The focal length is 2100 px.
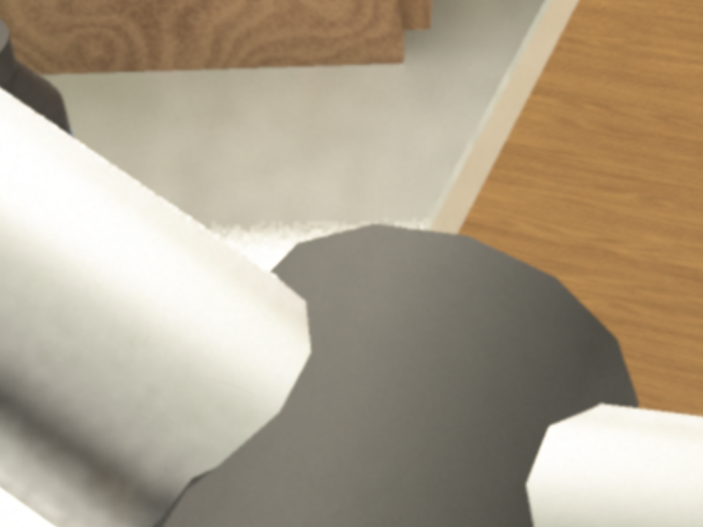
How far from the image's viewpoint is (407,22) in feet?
2.854

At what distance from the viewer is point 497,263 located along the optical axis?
46.5 cm

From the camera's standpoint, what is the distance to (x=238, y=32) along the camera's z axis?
866 mm

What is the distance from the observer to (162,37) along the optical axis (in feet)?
2.858

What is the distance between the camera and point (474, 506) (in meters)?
0.423

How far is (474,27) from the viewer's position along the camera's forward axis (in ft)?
2.902

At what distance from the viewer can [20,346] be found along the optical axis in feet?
1.454
